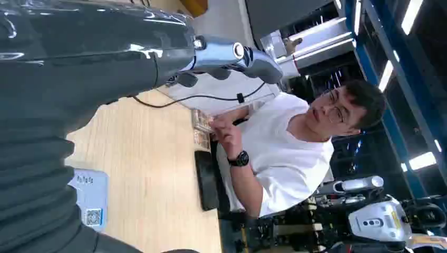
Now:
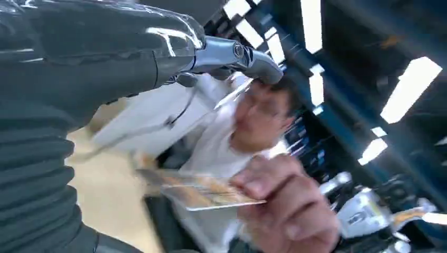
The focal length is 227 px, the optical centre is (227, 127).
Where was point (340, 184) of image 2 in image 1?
[371, 187]
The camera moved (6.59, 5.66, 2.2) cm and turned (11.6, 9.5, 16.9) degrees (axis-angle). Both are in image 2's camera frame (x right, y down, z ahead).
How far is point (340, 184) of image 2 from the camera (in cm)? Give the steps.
Same point in image 1: (371, 187)
Lens distortion: small
With the camera's turn undone = (371, 187) rotated by (-11.6, -9.5, -16.9) degrees = (346, 192)
Disparity in y = 192 - 184 = 8 px, too small to triangulate
Depth ≈ 180.8 cm
